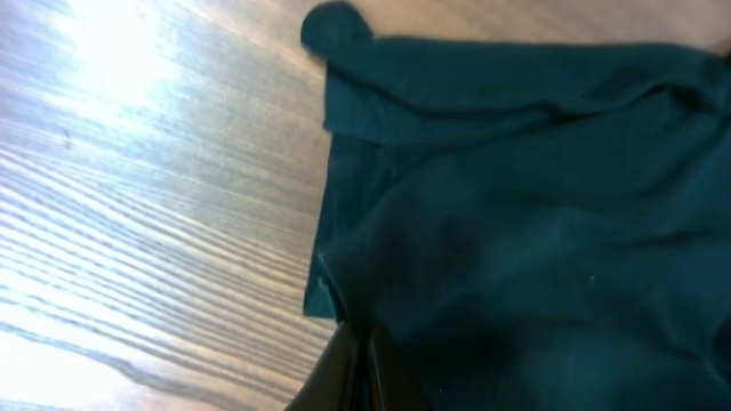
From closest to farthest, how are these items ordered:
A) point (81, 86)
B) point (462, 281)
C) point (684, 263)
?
1. point (81, 86)
2. point (462, 281)
3. point (684, 263)

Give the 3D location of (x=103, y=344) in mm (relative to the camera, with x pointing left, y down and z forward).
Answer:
(178, 94, 249)

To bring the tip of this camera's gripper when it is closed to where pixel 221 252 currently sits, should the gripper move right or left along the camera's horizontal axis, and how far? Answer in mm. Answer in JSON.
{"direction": "left", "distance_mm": 102}

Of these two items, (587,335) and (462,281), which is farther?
(587,335)

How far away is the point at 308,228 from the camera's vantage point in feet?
0.903

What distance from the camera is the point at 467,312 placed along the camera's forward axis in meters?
0.291

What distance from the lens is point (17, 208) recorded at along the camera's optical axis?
0.227 metres

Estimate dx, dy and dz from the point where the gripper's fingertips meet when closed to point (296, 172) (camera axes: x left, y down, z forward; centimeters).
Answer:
(4.9, -5.8, 17.3)

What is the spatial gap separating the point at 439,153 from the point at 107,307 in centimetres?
25.8

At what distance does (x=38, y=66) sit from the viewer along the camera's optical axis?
0.725 feet

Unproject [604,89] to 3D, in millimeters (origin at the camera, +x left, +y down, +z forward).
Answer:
(-205, -101, 316)

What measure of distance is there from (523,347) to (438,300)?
88 mm

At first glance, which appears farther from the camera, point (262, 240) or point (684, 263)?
point (684, 263)

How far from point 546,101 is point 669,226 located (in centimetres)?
17.0

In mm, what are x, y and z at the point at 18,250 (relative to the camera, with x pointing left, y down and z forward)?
(217, 28, 230)

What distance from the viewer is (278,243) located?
0.271 meters

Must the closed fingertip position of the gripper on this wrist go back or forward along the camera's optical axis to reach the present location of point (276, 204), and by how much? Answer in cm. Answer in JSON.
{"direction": "forward", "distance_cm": 17.2}

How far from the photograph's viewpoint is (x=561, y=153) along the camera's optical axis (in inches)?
12.22

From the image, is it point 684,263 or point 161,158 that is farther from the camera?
point 684,263

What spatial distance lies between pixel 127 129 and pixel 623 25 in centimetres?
41.0

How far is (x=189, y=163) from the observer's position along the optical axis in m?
0.249

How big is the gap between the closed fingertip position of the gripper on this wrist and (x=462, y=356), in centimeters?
22.8

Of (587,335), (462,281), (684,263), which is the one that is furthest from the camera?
(684,263)

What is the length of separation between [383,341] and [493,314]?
0.806 ft

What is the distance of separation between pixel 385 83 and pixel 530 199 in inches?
5.90

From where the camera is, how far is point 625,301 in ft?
1.073

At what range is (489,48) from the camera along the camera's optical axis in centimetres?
29.2
